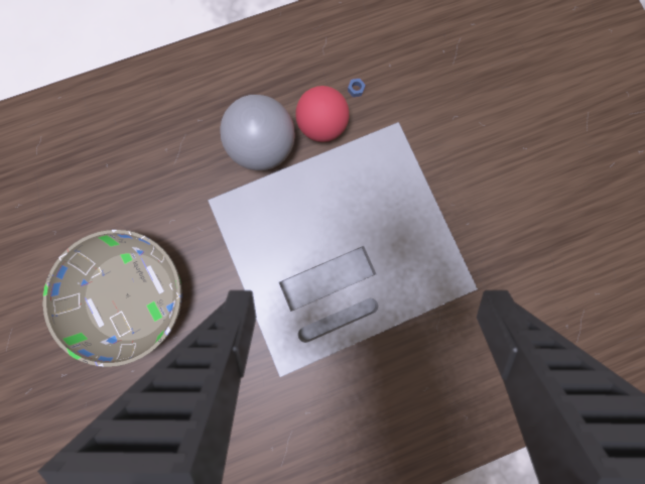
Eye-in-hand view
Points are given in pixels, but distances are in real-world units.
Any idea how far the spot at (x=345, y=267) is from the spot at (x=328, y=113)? about 0.12 metres
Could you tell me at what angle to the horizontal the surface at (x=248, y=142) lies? about 36°
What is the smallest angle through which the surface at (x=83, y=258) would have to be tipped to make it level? about 64°
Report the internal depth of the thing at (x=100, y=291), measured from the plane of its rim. about 0.03 metres
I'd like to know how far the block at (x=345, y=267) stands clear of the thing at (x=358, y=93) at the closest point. about 0.05 metres
